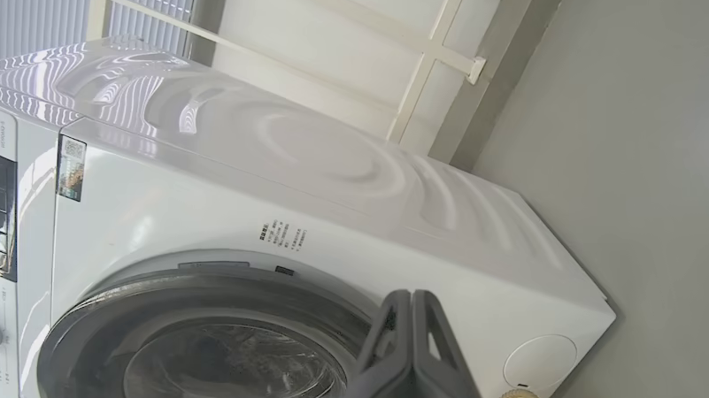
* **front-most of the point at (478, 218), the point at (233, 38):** The point at (478, 218)
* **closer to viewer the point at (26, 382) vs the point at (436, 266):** The point at (436, 266)
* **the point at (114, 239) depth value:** 47.5 cm
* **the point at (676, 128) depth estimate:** 56.0 cm
